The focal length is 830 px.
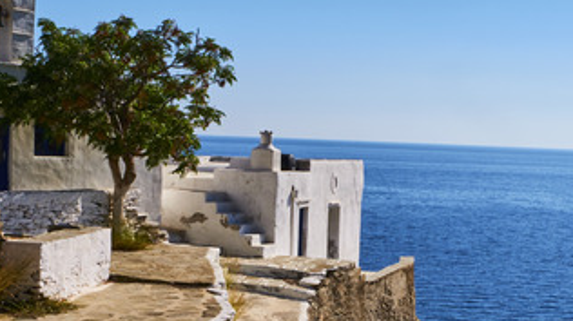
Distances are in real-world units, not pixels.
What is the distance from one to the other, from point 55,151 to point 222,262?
453cm

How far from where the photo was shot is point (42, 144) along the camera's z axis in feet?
62.7

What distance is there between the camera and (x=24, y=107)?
57.5 feet

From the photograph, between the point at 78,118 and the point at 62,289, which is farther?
the point at 78,118

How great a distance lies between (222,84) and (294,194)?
20.1 feet

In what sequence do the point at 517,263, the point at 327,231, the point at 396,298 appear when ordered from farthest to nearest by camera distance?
the point at 517,263
the point at 327,231
the point at 396,298

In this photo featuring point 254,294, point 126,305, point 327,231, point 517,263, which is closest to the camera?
point 126,305

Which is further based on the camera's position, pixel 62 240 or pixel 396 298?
pixel 396 298

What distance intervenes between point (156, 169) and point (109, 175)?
57.5 inches

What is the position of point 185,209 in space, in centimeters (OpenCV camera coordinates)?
(-264, 130, 2260)

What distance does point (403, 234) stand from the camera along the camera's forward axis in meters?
66.6

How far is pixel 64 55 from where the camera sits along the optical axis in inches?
687

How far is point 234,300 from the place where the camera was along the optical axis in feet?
47.7

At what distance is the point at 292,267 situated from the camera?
63.7 ft

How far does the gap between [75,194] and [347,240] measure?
34.6 ft

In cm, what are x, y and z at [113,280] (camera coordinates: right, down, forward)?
(-273, 190, 1364)

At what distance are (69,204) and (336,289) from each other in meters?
6.24

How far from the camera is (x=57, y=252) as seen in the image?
1180cm

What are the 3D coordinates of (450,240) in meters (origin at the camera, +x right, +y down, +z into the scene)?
(12.93, 6.27, 64.38)

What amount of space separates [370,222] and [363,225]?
467 cm

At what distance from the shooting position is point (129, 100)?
58.3 ft

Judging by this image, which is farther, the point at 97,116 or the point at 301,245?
the point at 301,245

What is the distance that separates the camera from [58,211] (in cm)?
1884
